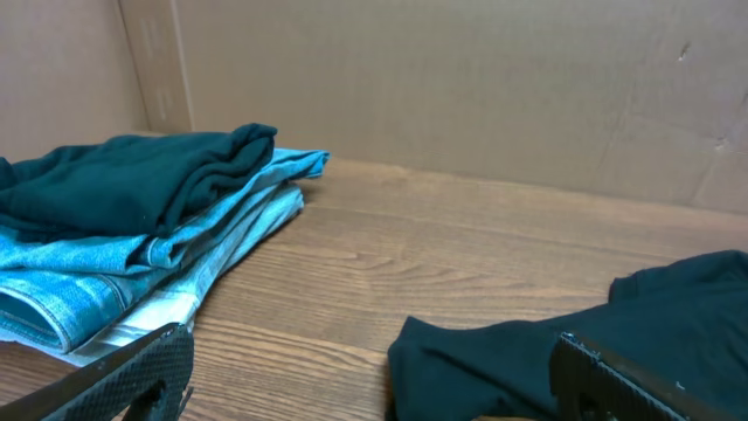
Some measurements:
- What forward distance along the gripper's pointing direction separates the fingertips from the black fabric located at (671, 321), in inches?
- 7.3 in ahead.
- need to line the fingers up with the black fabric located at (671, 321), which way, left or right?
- The black fabric located at (671, 321)? right.
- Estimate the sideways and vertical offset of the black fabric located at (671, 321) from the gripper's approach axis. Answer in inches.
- Shift 10.3 in to the right and 6.3 in down.
